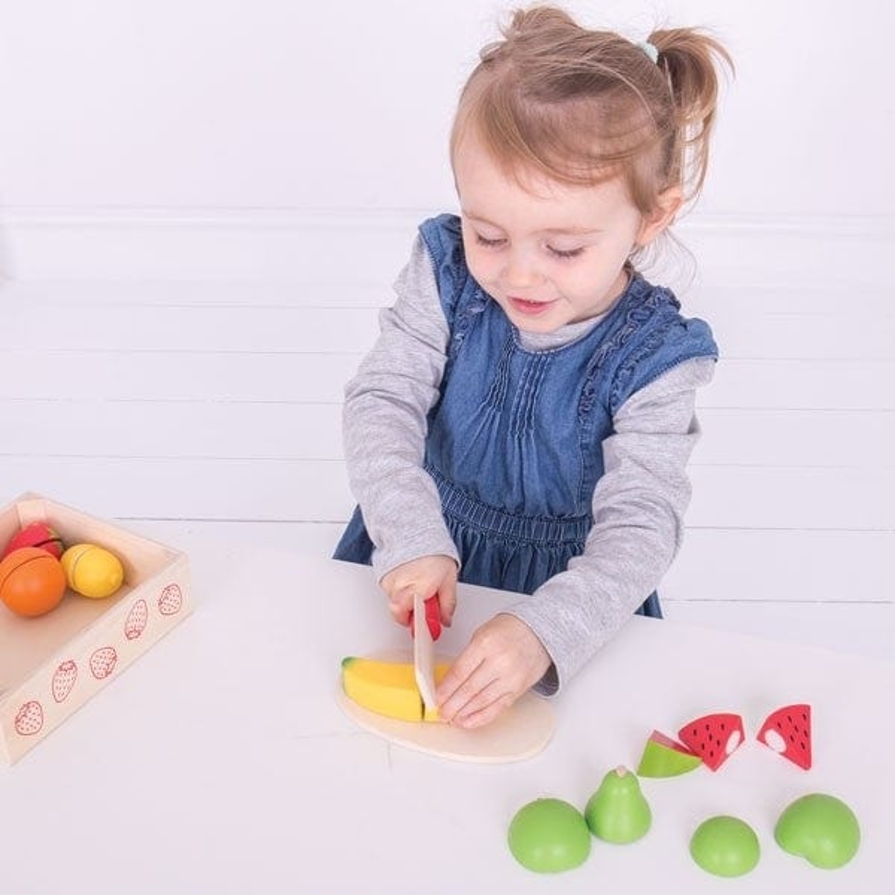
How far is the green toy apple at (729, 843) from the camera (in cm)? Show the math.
Opposite edges: (689, 846), (760, 846)
Actual span ≈ 4.2 cm
Span in the image = 760 - 689 = 71 px
Focal length ≈ 1190 px
Distance from the camera = focal length * actual span / span in the image = 1190 * 4.2 / 71 = 70.4 cm
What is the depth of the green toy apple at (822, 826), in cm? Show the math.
Opposite edges: (774, 831), (860, 831)
Actual span ≈ 5.2 cm
Span in the image = 860 - 774 = 86 px
Distance from the camera = focal length * actual span / span in the image = 1190 * 5.2 / 86 = 72.0 cm
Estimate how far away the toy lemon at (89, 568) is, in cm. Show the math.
Opposite edges: (64, 571), (125, 572)
Actual span ≈ 4.6 cm
Span in the image = sqrt((125 - 64)^2 + (572 - 571)^2) = 61 px
Distance from the camera = focal length * actual span / span in the image = 1190 * 4.6 / 61 = 89.7 cm
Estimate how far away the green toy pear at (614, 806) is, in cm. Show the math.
Opposite edges: (619, 767), (619, 845)
Actual span ≈ 4.6 cm
Span in the image = 845 - 767 = 78 px
Distance from the camera = focal length * actual span / span in the image = 1190 * 4.6 / 78 = 70.2 cm
